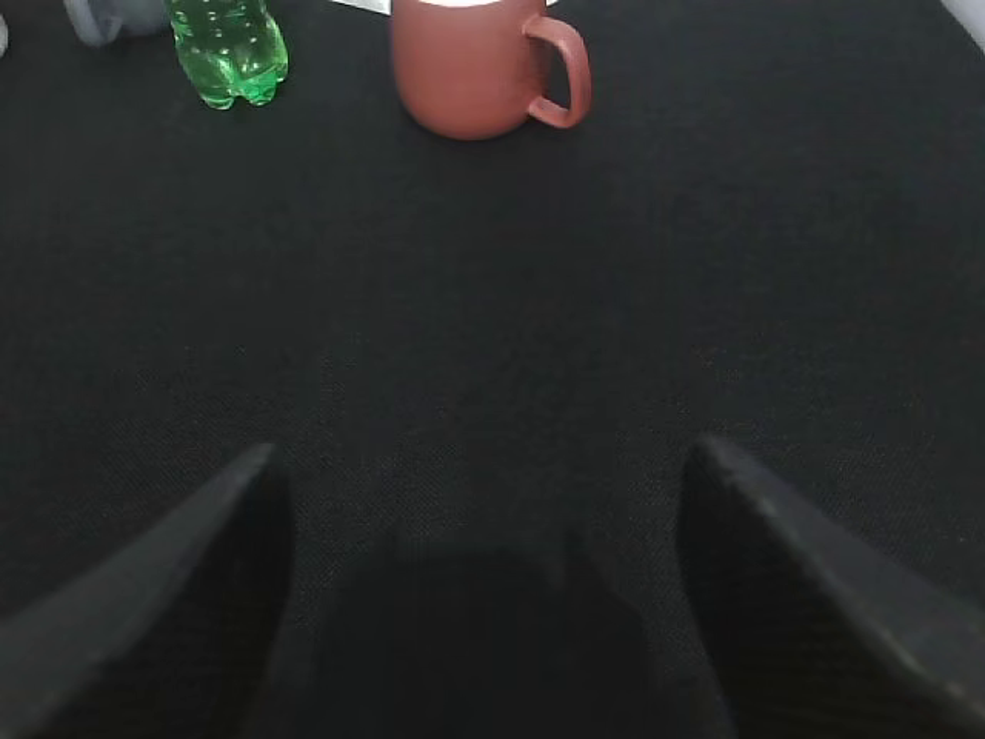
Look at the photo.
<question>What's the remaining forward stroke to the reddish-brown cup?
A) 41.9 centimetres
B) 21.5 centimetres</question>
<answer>B) 21.5 centimetres</answer>
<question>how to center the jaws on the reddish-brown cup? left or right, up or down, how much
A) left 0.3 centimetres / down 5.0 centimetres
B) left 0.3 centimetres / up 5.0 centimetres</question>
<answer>B) left 0.3 centimetres / up 5.0 centimetres</answer>
